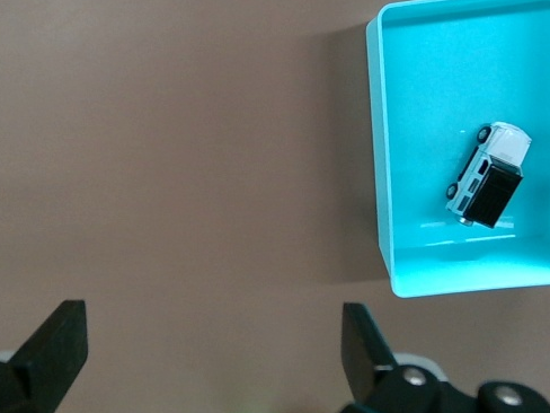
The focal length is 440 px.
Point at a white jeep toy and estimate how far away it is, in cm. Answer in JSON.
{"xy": [486, 185], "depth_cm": 51.9}
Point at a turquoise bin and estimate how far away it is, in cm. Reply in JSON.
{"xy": [459, 62], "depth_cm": 53.1}
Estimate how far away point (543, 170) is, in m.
0.557
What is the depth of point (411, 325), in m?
0.614
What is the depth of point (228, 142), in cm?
56.7
